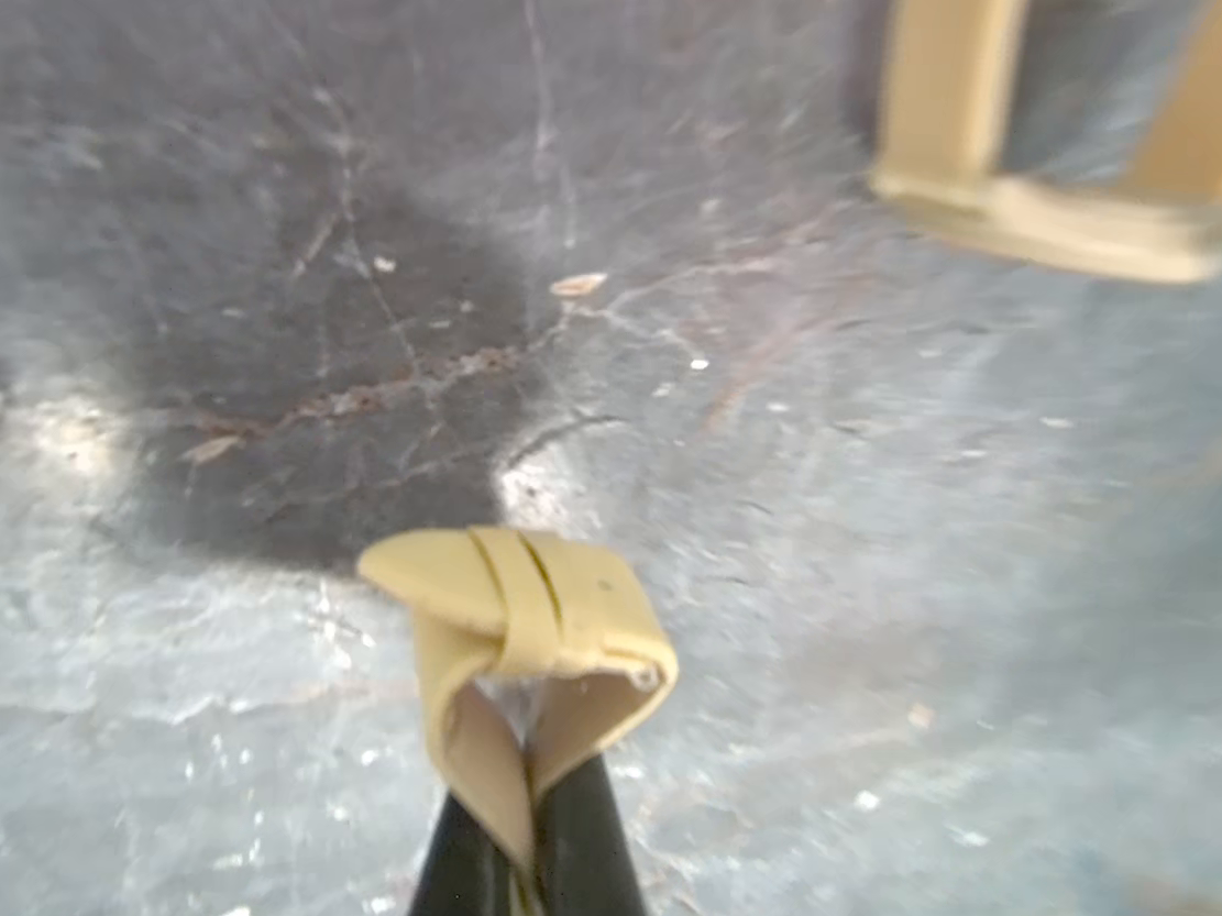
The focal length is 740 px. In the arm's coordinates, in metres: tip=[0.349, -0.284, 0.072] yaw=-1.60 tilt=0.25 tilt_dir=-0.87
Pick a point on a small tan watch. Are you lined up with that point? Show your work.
Small tan watch: pixel (962, 195)
Spot straight below the gripper: (488, 589)
Offset right in the picture ≈ 0.063 m
Offset up in the picture ≈ 0.066 m
Picture right, in the arm's axes = (cos(yaw), sin(yaw)) = (cos(-1.60), sin(-1.60)) = (-0.029, -1.000)
Picture up, in the arm's axes = (-sin(yaw), cos(yaw)) = (1.000, -0.029)
Move = offset right × picture right + offset up × picture up = 0.063 × (-0.029, -1.000) + 0.066 × (1.000, -0.029) = (0.064, -0.065) m
Goal = tip + move = (0.349, -0.284) + (0.064, -0.065) = (0.413, -0.349) m
Distance to move = √(0.064² + (-0.065)²) = 0.091 m
Lined up (within 0.02 m)? 0.091 ≥ 0.02, so no
